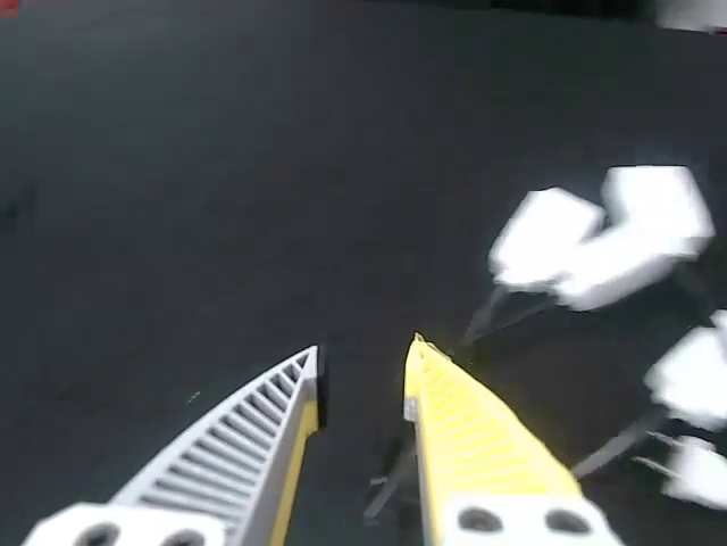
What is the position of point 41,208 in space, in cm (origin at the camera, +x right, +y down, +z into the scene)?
(-18.1, -3.4, 30.2)

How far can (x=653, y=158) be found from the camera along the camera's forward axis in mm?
297

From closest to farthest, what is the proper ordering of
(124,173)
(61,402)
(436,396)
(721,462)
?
(436,396)
(721,462)
(61,402)
(124,173)

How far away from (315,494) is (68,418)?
0.388ft

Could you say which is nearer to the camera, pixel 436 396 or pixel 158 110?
pixel 436 396

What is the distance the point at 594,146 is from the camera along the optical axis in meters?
0.305

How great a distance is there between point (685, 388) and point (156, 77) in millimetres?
359

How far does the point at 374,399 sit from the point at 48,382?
15.4cm

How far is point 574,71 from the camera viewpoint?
340 millimetres

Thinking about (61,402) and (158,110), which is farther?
(158,110)

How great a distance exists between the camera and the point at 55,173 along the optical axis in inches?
12.44

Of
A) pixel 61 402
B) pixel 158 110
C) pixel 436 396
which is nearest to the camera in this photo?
pixel 436 396

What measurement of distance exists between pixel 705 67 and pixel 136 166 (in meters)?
0.368

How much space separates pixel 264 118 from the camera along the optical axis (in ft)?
1.091

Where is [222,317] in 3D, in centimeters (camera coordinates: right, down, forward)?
(-6.5, 2.5, 25.8)

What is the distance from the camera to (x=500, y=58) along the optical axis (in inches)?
13.79

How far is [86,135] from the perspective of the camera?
33.2 cm

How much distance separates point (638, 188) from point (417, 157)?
0.118 metres

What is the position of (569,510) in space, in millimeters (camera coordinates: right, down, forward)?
(32, 35, 75)

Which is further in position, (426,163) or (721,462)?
(426,163)

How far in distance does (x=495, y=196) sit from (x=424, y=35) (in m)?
0.150

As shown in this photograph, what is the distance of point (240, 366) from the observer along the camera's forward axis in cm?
24.3

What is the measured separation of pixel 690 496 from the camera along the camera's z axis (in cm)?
20.1
